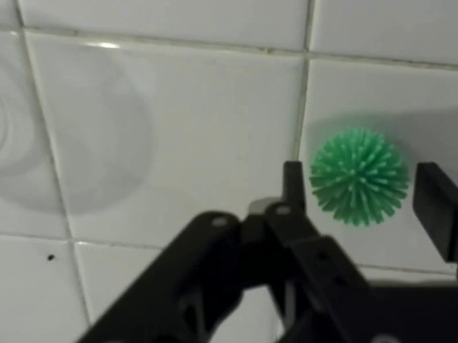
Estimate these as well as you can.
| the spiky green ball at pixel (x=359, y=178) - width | 40mm. |
